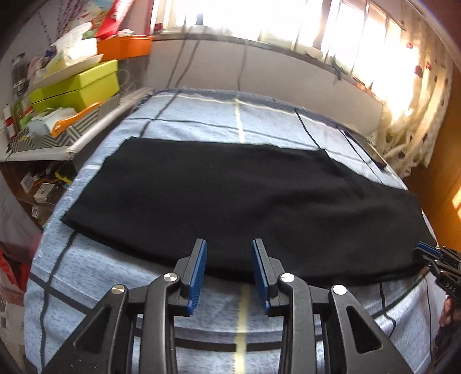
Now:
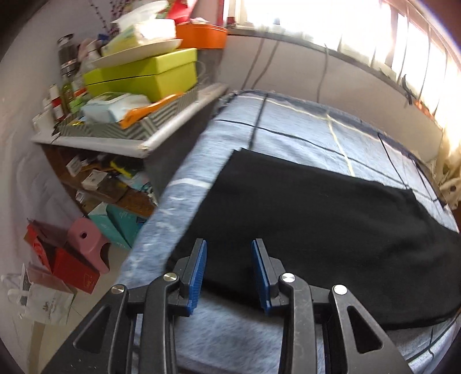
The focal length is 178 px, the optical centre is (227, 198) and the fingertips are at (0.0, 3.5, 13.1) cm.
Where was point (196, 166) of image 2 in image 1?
[96, 155]
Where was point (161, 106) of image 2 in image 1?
[83, 115]
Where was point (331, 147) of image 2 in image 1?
[227, 124]
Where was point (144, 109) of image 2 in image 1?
[69, 120]
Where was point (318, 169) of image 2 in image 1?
[199, 142]
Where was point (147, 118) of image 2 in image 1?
[71, 126]
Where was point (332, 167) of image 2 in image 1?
[217, 139]
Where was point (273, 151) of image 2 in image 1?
[159, 135]
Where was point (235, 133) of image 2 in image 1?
[132, 127]
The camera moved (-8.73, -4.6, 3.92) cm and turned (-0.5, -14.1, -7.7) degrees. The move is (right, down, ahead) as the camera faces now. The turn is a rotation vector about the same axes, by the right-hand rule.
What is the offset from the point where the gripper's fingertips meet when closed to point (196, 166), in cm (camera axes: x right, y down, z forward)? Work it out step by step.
Match in image 1: (96, 155)
Lens distortion: too large to triangulate
Depth ≈ 18.9 cm
Right of the camera = (x − centre x) × depth ÷ focal length = (196 − 227) × 18.9 ÷ 178 = -3.3 cm
Down from the camera = (y − centre y) × depth ÷ focal length = (166 − 198) × 18.9 ÷ 178 = -3.4 cm
From the fingertips = (right, down, depth) − fingertips = (-3.3, -3.4, 18.9) − (0.0, 3.5, 13.1) = (-3.3, -6.9, 5.8) cm
Between the fingers? no
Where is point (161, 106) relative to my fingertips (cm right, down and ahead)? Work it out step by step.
Match in image 1: (83, 115)
Lens distortion: too large to triangulate
Depth ≈ 26.2 cm
Right of the camera ≈ -11.4 cm
Down from the camera ≈ -15.8 cm
From the fingertips = (right, down, depth) − fingertips = (-11.4, -15.8, 26.2) − (0.0, 3.5, 13.1) = (-11.4, -19.3, 13.1) cm
Between the fingers? no
